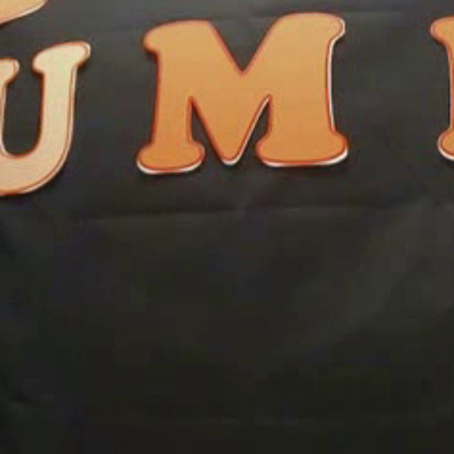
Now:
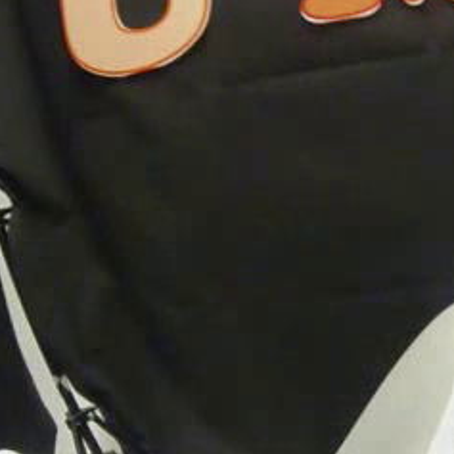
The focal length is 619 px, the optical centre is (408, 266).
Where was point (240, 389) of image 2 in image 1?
out of view
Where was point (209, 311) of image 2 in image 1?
[41, 410]
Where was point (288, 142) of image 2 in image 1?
[114, 274]
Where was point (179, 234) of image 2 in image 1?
[23, 339]
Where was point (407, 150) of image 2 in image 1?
[208, 294]
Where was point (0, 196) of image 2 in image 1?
out of view
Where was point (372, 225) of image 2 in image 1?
[174, 356]
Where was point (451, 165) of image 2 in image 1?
[243, 311]
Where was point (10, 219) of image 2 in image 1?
out of view
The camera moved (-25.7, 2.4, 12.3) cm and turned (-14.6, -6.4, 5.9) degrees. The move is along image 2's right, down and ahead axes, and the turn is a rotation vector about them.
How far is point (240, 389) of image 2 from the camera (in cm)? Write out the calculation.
Same point in image 1: out of view, so can't triangulate
Depth ~ 125.4 cm
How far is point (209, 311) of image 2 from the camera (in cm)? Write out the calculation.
Same point in image 1: (41, 410)
Lens distortion: too large to triangulate
Depth ~ 119.1 cm
